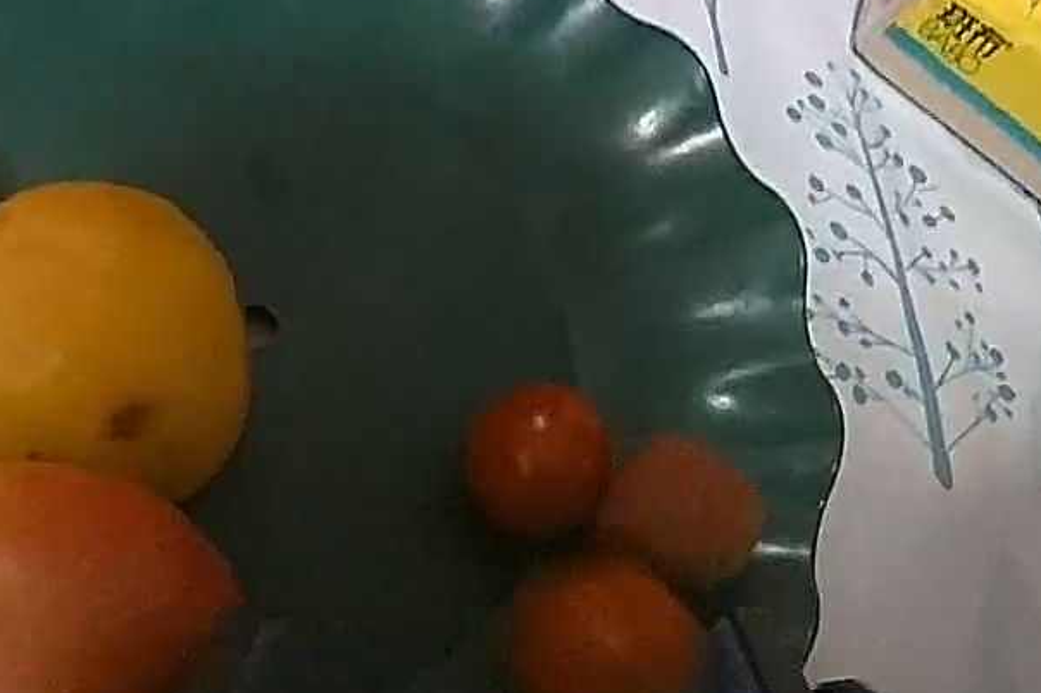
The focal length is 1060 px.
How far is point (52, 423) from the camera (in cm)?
13.6
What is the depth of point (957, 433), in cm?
26.9
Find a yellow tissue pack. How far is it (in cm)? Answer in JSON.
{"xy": [1040, 64], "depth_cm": 28.1}
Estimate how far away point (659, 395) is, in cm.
22.4
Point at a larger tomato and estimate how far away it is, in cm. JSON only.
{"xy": [600, 645], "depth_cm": 16.0}
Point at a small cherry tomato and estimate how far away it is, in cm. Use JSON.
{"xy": [536, 455], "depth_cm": 18.5}
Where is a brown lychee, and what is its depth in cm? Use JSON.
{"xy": [678, 512], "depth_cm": 18.6}
